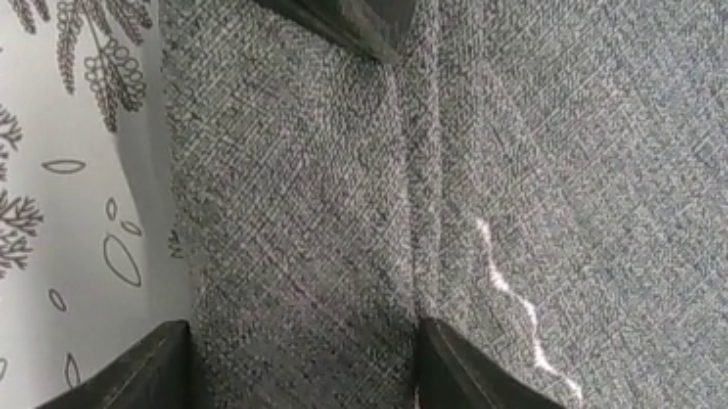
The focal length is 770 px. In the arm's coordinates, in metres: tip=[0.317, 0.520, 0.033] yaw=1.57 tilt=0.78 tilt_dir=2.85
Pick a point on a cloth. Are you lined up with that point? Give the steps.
Cloth: pixel (637, 159)
Spot straight below the gripper: (302, 336)
Error right in the picture ≈ 0.079 m
Error up in the picture ≈ 0.033 m
Picture right, in the arm's axes = (cos(yaw), sin(yaw)) = (cos(1.57), sin(1.57)) = (0.001, 1.000)
Picture up, in the arm's axes = (-sin(yaw), cos(yaw)) = (-1.000, 0.001)
Move = error right * picture right + error up * picture up = 0.079 * (0.001, 1.000) + 0.033 * (-1.000, 0.001) = (-0.033, 0.079) m
New position = tip + move = (0.317, 0.520) + (-0.033, 0.079) = (0.284, 0.599) m
Length of the move = sqrt((-0.033)^2 + 0.079^2) = 0.086 m
Lined up (within 0.02 m)? 0.086 >= 0.02, so no
